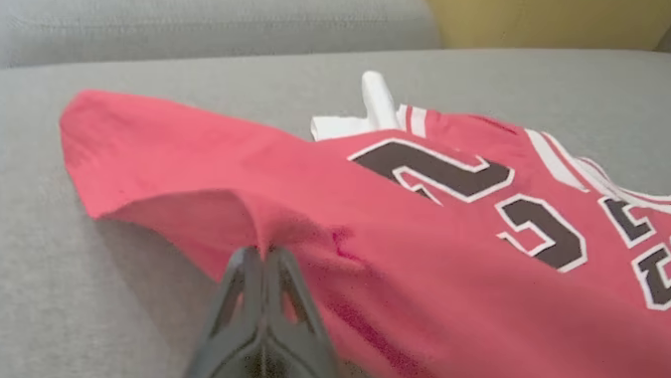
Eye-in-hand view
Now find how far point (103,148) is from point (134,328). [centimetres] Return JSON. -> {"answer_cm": 9.5}
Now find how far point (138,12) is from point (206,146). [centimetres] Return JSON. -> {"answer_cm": 37.4}
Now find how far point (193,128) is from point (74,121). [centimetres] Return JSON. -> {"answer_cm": 7.5}
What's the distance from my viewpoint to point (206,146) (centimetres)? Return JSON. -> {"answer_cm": 20.8}
